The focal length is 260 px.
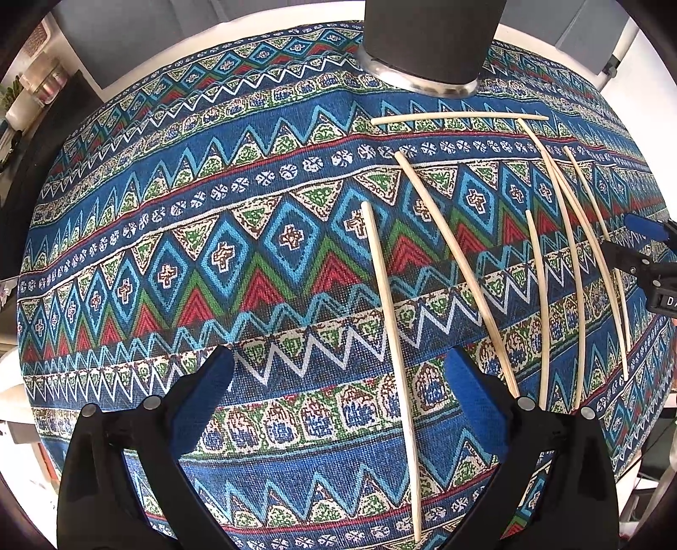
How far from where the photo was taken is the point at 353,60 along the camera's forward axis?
17.4 cm

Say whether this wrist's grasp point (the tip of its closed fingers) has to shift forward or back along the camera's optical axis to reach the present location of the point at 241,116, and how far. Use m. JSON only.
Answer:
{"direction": "forward", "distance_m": 0.022}

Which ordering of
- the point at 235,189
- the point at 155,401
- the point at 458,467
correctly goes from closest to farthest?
the point at 155,401, the point at 458,467, the point at 235,189

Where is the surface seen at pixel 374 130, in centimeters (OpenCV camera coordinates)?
(2.4, -9.5, 14.8)

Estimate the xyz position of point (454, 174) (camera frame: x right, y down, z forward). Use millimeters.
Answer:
(72, -62, 139)

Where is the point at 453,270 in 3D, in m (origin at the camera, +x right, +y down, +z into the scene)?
(0.060, -0.003, 0.124)

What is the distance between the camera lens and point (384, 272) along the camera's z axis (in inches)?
4.76

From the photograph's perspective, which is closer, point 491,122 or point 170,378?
point 170,378

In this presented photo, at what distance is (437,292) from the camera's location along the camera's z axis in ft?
0.40

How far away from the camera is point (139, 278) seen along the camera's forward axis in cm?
12.3

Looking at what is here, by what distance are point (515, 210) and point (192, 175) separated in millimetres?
209

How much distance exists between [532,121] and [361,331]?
24.8 centimetres

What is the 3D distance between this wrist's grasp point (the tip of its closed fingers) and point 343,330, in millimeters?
17

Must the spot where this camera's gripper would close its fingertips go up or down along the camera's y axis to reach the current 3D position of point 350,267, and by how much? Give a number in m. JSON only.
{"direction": "up", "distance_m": 0.039}

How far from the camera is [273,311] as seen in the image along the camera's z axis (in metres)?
0.12

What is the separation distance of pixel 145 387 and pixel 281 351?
88mm

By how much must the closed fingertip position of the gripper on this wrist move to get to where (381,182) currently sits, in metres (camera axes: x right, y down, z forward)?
(0.024, -0.086, 0.004)

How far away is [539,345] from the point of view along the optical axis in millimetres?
113

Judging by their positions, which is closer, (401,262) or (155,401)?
(155,401)

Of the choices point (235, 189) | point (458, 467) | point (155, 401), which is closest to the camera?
point (155, 401)

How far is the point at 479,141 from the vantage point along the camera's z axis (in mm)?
148

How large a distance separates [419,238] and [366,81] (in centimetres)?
14.1

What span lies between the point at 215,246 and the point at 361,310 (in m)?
0.08

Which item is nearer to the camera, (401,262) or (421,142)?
(401,262)

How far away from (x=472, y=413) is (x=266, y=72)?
26.7 centimetres

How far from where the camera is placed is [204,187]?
5.41 inches

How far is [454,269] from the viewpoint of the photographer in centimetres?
12.4
